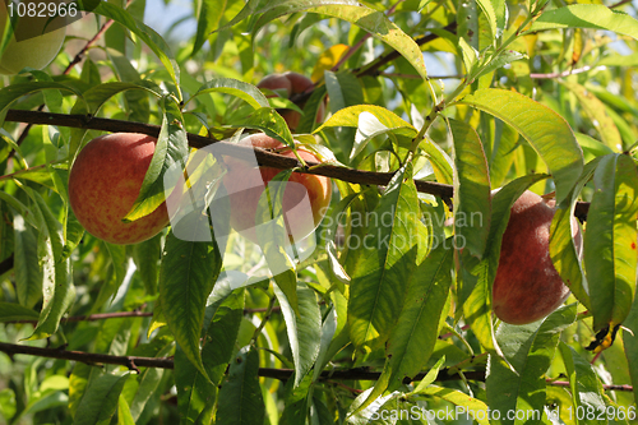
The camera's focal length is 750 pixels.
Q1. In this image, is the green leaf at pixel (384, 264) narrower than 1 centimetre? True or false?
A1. False.

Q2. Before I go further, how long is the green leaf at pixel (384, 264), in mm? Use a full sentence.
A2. The span of the green leaf at pixel (384, 264) along its longest direction is 101 millimetres.

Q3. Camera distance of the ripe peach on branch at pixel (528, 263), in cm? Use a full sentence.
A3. The distance between the lens and the ripe peach on branch at pixel (528, 263) is 44.9 centimetres.

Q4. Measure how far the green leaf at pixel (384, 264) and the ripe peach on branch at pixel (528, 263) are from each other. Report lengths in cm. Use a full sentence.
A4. The green leaf at pixel (384, 264) and the ripe peach on branch at pixel (528, 263) are 10.7 centimetres apart.

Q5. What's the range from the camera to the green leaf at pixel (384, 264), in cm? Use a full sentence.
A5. From the viewpoint of this photo, the green leaf at pixel (384, 264) is 39.4 centimetres away.

